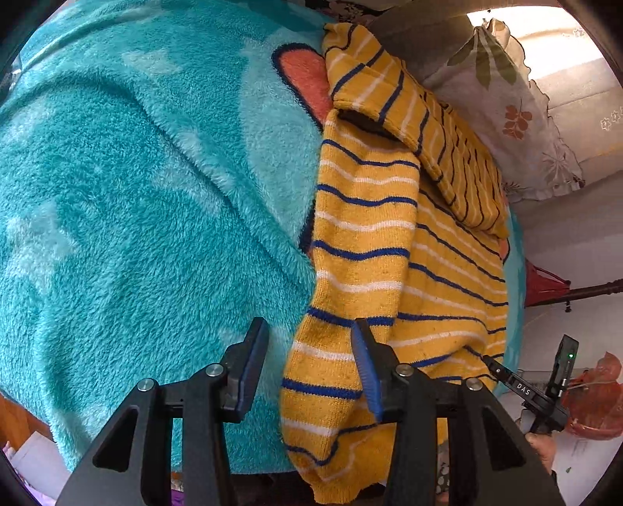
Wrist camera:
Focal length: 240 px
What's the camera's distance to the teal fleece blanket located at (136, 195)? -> In camera coordinates, the teal fleece blanket located at (136, 195) has a depth of 94 mm.
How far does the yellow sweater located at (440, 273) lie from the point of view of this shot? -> The yellow sweater located at (440, 273) is at a depth of 204 mm.
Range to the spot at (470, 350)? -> The camera is separated from the spot at (470, 350) by 208 mm.
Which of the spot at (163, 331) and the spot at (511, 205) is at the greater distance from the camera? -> Depth comparison of the spot at (163, 331) and the spot at (511, 205): the farther is the spot at (511, 205).
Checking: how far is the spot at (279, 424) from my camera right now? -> From the viewpoint of this photo, the spot at (279, 424) is 112 mm away.
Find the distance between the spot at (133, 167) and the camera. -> Measured from the camera, the spot at (133, 167) is 94 mm away.
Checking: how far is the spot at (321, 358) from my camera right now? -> The image puts the spot at (321, 358) at a depth of 116 mm.
